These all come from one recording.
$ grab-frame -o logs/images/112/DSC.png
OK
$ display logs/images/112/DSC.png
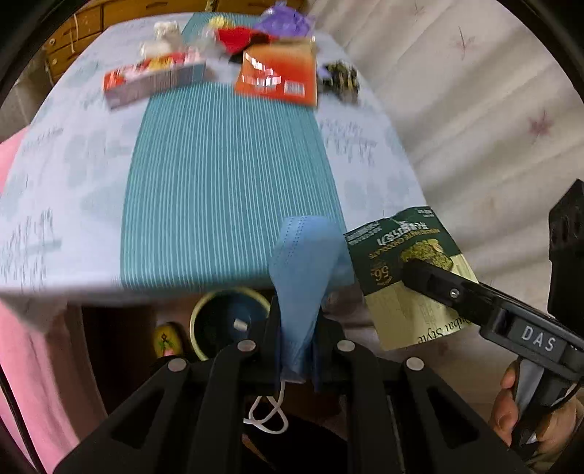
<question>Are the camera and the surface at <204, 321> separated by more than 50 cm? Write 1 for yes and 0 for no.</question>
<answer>1</answer>
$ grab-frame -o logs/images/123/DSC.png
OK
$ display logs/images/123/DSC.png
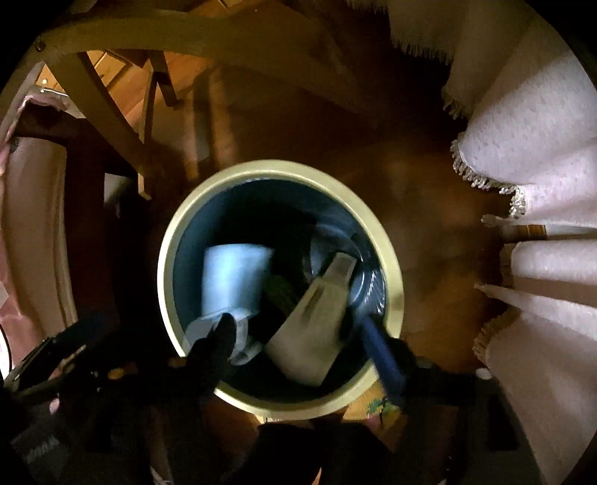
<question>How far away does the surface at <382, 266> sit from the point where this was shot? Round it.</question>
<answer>15 cm</answer>
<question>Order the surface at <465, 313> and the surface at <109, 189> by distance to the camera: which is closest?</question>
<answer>the surface at <465, 313></answer>
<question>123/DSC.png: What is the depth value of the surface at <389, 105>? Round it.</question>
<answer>33 cm</answer>
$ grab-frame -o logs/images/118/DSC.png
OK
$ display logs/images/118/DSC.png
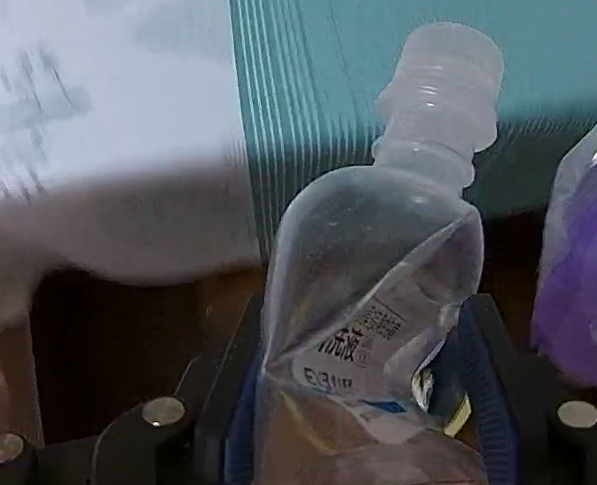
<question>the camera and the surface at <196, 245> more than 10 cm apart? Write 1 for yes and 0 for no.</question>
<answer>1</answer>
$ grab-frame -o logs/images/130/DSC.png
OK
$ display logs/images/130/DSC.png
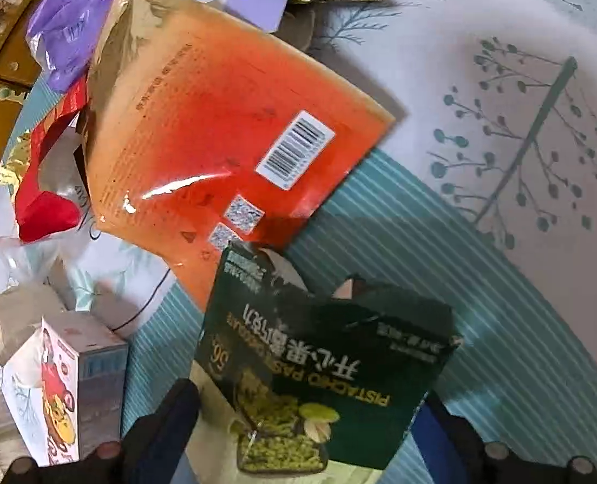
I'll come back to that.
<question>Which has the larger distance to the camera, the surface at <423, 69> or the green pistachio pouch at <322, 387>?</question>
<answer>the surface at <423, 69></answer>
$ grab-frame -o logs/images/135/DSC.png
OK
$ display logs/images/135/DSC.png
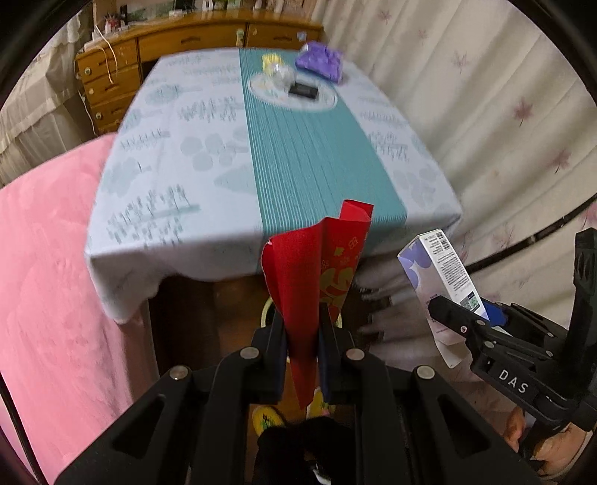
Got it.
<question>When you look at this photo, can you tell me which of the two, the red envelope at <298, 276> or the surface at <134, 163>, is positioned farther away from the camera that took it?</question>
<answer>the surface at <134, 163></answer>
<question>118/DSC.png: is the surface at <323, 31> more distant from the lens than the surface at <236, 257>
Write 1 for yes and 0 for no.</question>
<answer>0</answer>
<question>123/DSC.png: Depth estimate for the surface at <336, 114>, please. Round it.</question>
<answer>36 cm</answer>
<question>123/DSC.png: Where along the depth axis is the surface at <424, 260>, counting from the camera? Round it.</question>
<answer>34 cm</answer>
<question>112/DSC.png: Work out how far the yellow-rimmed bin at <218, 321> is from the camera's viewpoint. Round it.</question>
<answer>74 cm</answer>
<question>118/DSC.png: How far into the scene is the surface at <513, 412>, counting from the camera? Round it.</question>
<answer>8 cm</answer>
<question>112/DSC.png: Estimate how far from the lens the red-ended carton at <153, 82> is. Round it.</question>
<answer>18 cm</answer>
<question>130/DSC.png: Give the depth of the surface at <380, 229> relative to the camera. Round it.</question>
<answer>12 cm</answer>
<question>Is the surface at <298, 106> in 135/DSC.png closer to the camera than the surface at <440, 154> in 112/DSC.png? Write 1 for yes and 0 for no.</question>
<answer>0</answer>
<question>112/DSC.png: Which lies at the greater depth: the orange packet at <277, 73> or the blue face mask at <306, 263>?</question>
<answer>the orange packet</answer>
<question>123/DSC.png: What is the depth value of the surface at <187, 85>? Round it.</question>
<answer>47 cm</answer>
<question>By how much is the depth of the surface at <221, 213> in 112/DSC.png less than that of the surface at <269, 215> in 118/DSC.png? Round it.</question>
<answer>9 cm</answer>
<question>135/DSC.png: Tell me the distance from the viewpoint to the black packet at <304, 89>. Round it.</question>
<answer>41 cm</answer>
